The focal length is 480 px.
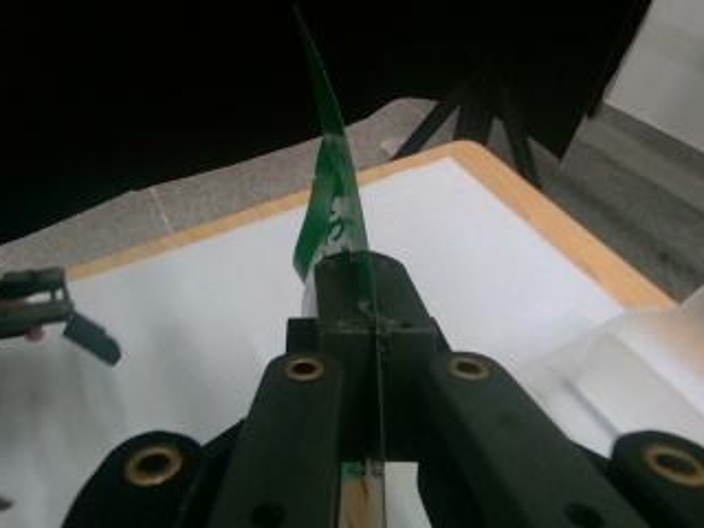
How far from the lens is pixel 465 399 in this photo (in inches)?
2.56

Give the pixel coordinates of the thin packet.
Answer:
[328,185]

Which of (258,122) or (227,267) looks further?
(258,122)

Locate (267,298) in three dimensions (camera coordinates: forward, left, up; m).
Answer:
(0.406, 0.073, -0.029)

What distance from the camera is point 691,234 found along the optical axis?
1418 mm

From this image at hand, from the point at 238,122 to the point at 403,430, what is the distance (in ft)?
4.41

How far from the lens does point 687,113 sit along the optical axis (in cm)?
154.6

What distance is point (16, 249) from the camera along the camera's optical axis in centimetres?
128.4

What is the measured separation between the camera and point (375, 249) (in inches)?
17.66

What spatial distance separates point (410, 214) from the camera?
481 mm

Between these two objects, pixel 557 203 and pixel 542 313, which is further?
pixel 557 203

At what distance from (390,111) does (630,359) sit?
1.58m

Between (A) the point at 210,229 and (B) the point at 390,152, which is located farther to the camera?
(B) the point at 390,152

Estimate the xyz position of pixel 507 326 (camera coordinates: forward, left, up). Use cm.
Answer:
(39.8, -12.5, -5.1)

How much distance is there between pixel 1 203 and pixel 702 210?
192.6 centimetres

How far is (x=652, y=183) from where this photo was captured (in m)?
1.56

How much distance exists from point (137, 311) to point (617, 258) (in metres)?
0.45

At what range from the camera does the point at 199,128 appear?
4.127 feet
